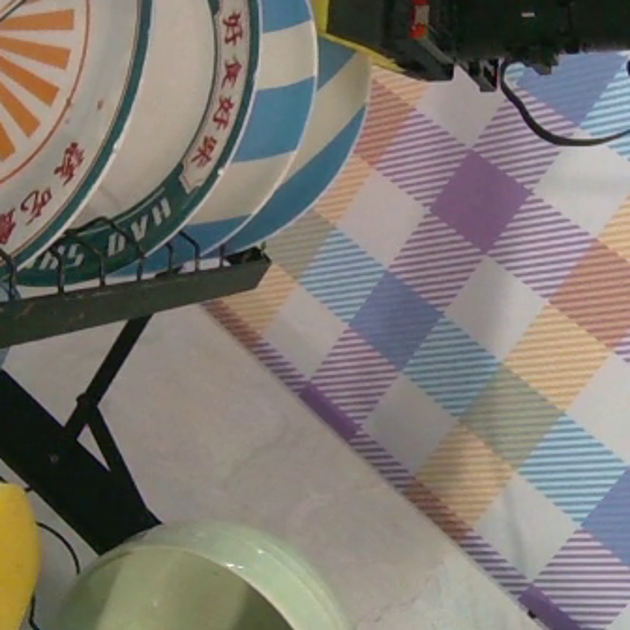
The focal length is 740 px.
Question: What's the sideways correction so the jaws line up with the blue-and-white striped plate near (344,70)? Roughly is fine.
Answer: My estimate is 3 centimeters left.

Question: In the approach direction, what's the distance between the fingertips and the blue-and-white striped plate near (344,70)? Roughly is fine.
Answer: 32 centimeters in the pointing direction.

